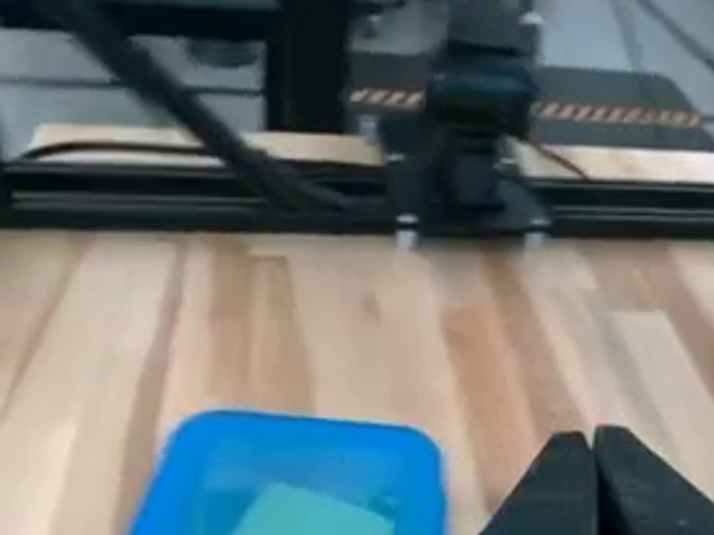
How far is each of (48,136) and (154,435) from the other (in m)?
0.372

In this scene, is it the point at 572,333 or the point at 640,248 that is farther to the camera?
the point at 640,248

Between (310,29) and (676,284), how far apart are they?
1.867 feet

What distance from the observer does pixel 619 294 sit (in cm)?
64.9

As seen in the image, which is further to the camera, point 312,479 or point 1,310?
point 1,310

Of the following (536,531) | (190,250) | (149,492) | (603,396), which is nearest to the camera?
(536,531)

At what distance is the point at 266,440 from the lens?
443 mm

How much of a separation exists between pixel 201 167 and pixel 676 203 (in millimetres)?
426

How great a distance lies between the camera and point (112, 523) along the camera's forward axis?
44.6 cm

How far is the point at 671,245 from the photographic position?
28.44 inches

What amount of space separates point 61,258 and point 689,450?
1.526ft

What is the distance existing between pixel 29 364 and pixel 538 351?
0.330m

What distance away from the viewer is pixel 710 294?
656mm

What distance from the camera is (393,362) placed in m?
0.567

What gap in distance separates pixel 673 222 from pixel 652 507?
27.65 inches

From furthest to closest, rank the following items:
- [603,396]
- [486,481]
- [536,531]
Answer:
[603,396]
[486,481]
[536,531]

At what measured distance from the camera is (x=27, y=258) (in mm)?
650

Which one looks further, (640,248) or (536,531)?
(640,248)

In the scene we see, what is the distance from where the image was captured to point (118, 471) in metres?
0.477

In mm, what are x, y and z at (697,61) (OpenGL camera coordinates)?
(1546, 939, -3664)

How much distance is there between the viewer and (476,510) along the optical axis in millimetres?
458

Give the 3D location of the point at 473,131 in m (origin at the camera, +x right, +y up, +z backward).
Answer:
(0.096, 0.108, -0.670)

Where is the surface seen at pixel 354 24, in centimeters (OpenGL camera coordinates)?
(0.3, 29.0, -104.2)
